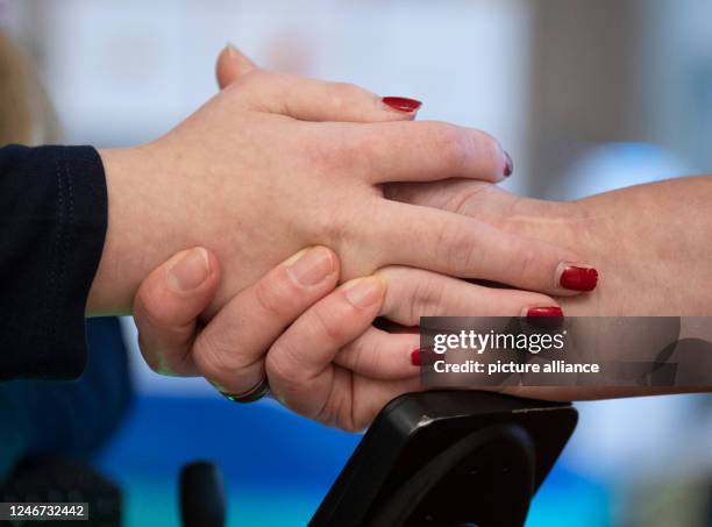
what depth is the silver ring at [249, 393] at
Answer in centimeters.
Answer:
48.2 cm.
